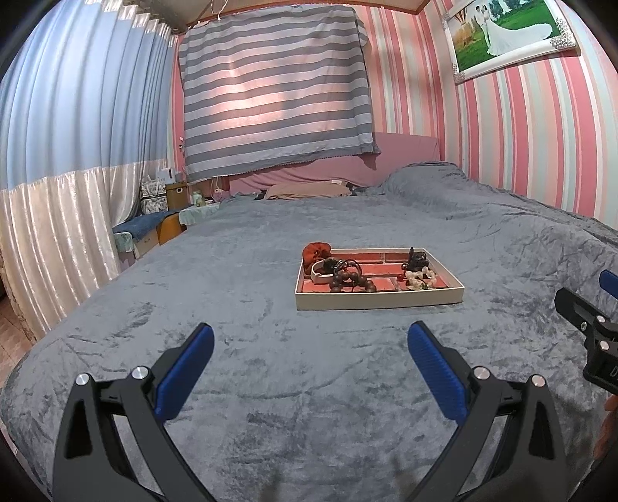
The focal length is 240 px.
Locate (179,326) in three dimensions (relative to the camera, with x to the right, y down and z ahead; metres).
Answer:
(-0.237, 0.133, 0.370)

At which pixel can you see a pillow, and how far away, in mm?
(309, 190), 1842 mm

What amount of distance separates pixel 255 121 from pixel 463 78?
1.826 metres

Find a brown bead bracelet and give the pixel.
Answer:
(350,281)

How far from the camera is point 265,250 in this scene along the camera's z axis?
73.2cm

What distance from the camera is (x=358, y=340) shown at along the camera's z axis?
33.6cm

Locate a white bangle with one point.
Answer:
(320,271)

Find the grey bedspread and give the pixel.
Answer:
[251,301]

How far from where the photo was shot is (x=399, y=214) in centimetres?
112.1

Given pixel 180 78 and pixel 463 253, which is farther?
pixel 180 78

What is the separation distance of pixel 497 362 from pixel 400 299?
21.2 centimetres

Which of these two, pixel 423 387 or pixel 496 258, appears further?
pixel 496 258

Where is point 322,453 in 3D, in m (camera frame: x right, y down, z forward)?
(0.013, 0.197, 0.173)

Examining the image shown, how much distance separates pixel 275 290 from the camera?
0.494 metres

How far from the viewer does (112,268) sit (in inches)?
48.70

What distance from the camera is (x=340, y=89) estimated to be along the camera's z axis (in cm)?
170.0

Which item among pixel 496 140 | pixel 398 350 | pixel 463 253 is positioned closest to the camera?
pixel 398 350

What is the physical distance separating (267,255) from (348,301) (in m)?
0.357

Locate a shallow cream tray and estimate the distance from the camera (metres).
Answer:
(379, 300), 0.404 metres

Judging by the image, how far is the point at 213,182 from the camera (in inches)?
80.33

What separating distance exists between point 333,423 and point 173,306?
38.7 cm

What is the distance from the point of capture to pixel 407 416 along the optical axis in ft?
0.670
